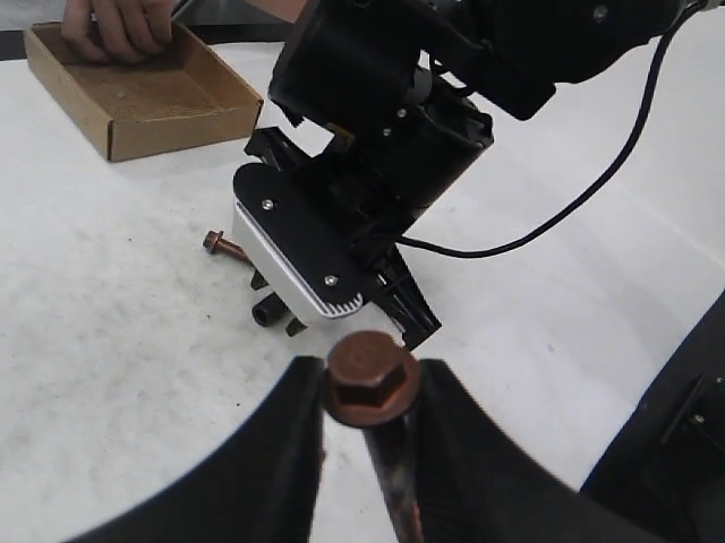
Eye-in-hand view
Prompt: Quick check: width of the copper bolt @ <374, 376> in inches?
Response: 0.7

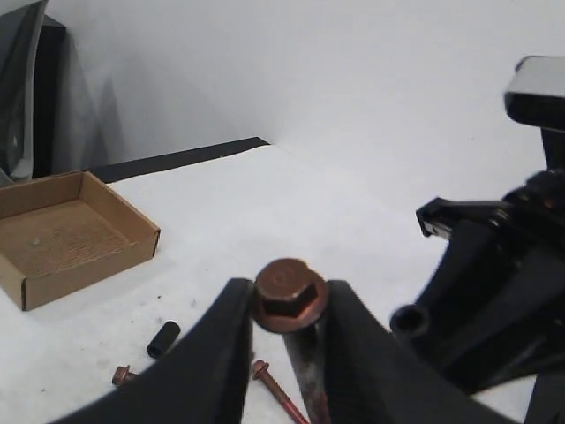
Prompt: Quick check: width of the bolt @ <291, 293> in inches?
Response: 0.7

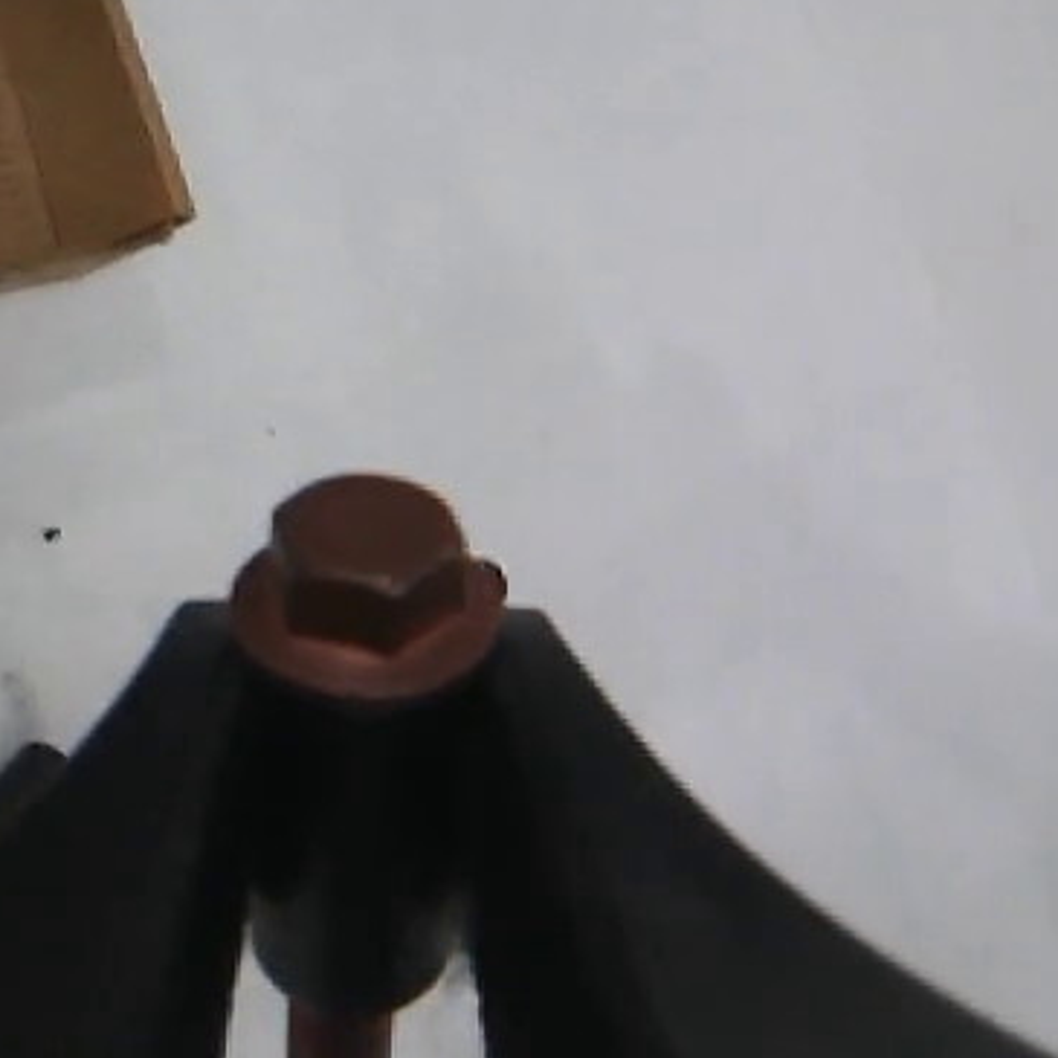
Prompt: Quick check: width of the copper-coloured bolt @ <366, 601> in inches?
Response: 0.7

